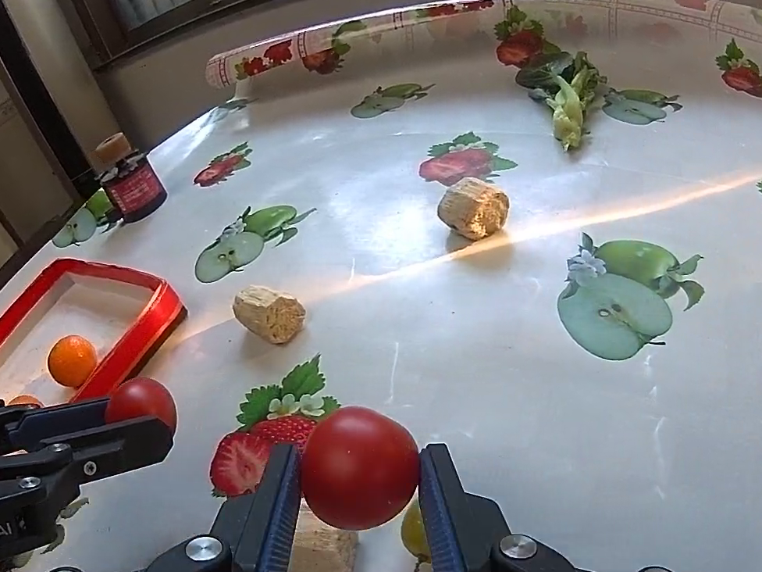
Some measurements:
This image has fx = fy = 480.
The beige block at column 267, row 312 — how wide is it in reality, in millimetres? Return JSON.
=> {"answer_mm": 27}
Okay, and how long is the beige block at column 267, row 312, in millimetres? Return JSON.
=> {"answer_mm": 42}
